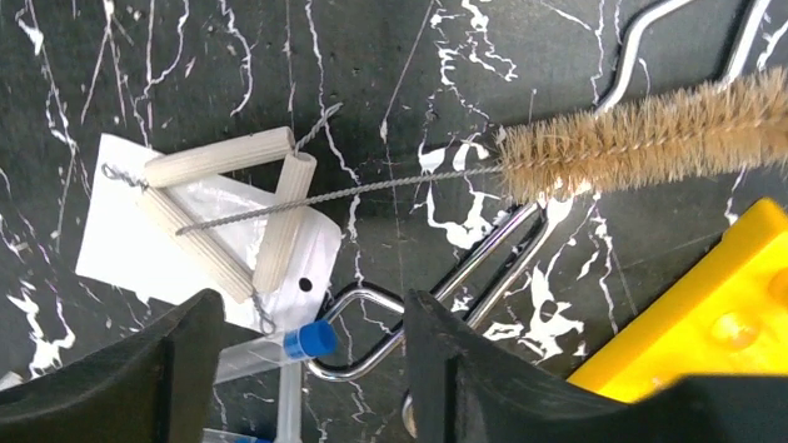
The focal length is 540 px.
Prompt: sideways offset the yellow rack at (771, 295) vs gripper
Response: Right by 150 mm.

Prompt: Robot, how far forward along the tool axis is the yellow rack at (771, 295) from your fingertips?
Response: 14 mm.

